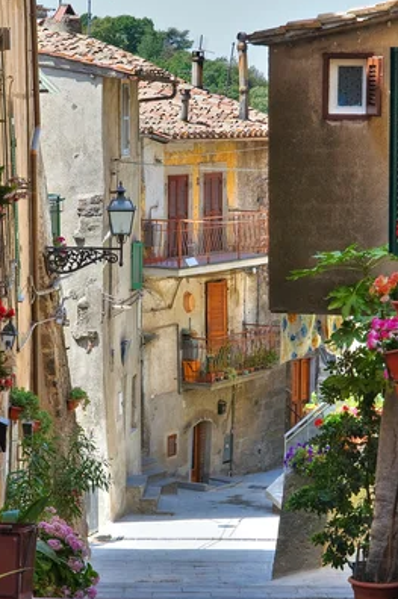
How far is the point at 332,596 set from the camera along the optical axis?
15.9m

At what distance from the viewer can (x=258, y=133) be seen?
130 feet

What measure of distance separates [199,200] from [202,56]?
252 inches

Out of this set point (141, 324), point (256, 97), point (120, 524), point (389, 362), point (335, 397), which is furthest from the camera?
point (256, 97)

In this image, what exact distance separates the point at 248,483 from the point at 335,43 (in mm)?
22902

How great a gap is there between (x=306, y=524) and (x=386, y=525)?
19.0ft

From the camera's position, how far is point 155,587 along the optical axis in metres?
18.2

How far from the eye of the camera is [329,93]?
17.3 metres

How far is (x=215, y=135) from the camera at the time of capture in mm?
38392

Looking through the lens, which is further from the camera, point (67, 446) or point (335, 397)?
point (67, 446)

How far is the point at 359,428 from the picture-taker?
1527 centimetres

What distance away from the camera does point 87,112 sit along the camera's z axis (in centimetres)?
3017

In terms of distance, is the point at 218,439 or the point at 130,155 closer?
the point at 130,155

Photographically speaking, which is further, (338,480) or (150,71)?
(150,71)

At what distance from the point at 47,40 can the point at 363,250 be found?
16216mm

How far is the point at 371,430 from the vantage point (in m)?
15.2

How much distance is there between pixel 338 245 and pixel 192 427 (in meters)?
23.1

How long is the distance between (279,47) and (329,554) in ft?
19.7

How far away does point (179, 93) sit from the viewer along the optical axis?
39.3 metres

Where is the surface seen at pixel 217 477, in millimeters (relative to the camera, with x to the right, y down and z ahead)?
(475, 4655, 40082)

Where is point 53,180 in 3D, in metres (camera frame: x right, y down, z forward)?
(-2.85, -2.33, 30.16)

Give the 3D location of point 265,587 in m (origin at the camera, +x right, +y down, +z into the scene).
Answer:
(0.76, 3.30, 17.51)

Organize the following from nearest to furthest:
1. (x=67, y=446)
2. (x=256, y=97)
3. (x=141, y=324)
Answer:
(x=67, y=446) → (x=141, y=324) → (x=256, y=97)
